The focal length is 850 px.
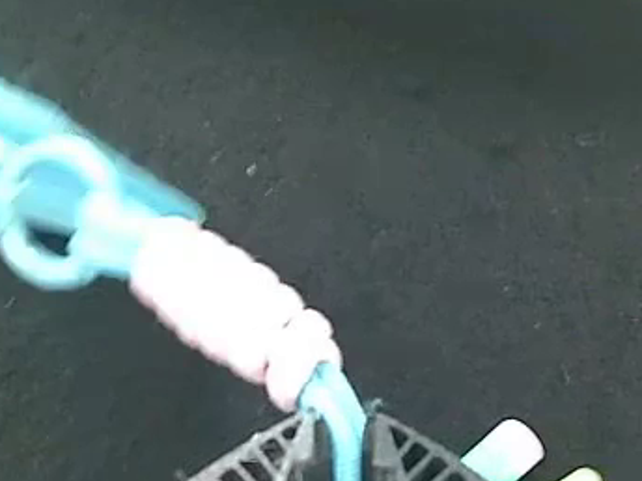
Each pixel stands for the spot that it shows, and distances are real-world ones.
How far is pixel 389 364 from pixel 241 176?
0.10 m

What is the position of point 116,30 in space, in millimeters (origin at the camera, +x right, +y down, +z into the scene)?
(-86, -89, 378)

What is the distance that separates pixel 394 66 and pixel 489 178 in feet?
0.22

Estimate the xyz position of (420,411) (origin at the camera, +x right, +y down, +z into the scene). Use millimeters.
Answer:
(38, 66, 320)

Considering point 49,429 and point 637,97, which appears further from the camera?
point 637,97

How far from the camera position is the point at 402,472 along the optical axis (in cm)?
11.6

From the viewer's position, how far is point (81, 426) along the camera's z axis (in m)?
0.31

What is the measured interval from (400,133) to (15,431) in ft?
0.63

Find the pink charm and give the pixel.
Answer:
(230, 310)

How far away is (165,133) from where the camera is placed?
0.36 m

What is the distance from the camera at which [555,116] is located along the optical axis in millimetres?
376

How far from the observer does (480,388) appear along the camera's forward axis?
325mm

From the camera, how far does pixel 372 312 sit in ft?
1.10

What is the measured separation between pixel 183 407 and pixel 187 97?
13.2 centimetres

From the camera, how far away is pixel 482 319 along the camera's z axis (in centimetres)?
33.6

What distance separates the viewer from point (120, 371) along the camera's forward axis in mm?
321
